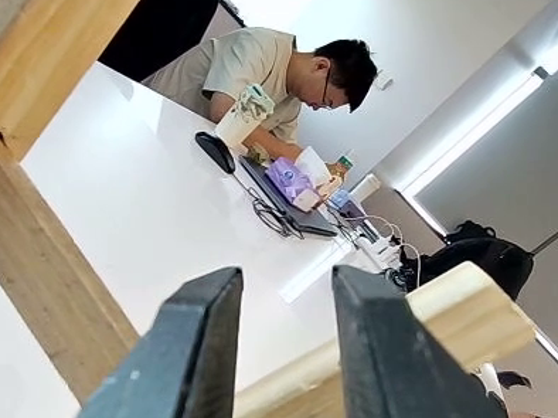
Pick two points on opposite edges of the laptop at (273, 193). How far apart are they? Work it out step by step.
Physical span ≈ 28.1 cm
Edge pixels: (243, 168), (327, 236)
Span in the image = √((327 - 243)² + (236 - 168)²) = 108 px
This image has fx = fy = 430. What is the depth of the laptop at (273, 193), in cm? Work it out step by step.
Depth = focal length · physical span / span in the image = 430 · 28.1 / 108 = 111.9 cm
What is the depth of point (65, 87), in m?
0.147
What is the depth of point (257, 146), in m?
1.093
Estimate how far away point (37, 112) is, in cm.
14.5
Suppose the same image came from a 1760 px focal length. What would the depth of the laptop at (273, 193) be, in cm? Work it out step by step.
Depth = focal length · physical span / span in the image = 1760 · 28.1 / 108 = 457.9 cm
